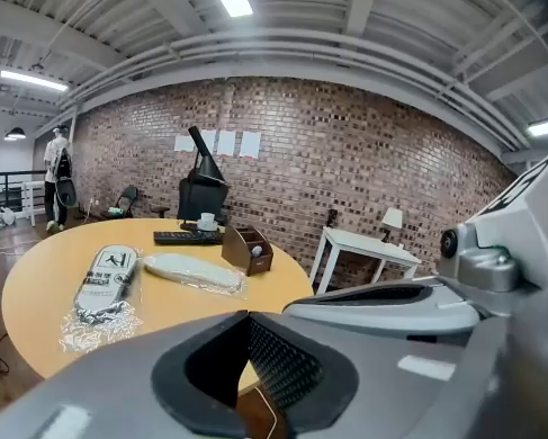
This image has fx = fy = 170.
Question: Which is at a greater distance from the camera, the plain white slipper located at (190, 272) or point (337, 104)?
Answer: point (337, 104)

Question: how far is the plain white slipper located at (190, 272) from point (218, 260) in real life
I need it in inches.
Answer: approx. 6.5 in

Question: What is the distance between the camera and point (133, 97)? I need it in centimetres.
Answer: approx. 190.7 cm

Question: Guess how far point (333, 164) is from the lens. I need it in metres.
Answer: approx. 1.814 m

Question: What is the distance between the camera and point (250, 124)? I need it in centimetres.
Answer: approx. 184.2 cm

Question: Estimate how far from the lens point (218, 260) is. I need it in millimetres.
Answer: approx. 549 mm

